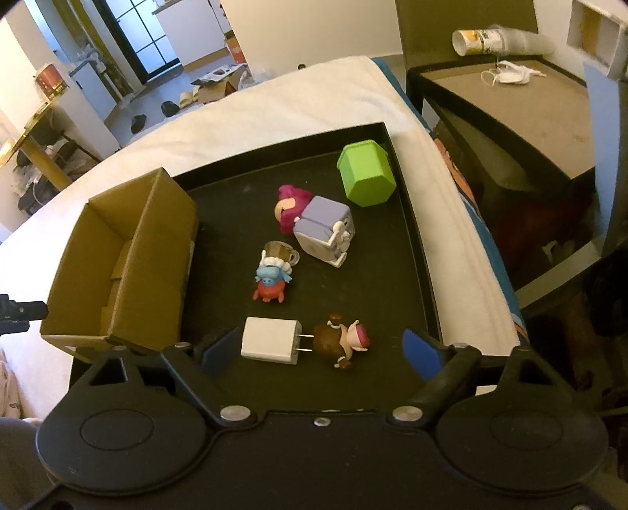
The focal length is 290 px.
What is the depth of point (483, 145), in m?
0.325
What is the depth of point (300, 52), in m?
1.220
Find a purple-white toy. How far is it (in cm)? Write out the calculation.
Location: (323, 229)
Edges: (312, 256), (339, 202)
Size in the image = √((339 - 312)² + (256 - 202)²) = 60 px
Actual size ≈ 5.5 cm
Distance from the camera = focal length × actual size / size in the image = 290 × 5.5 / 60 = 26.6 cm
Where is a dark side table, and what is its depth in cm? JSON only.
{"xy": [510, 101], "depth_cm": 36.4}
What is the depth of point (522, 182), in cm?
28.7
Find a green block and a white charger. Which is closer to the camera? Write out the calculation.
Green block: at (365, 172), depth ≈ 26.8 cm
White charger: at (271, 340), depth ≈ 22.9 cm
Depths: 22.9 < 26.8
Closer: white charger
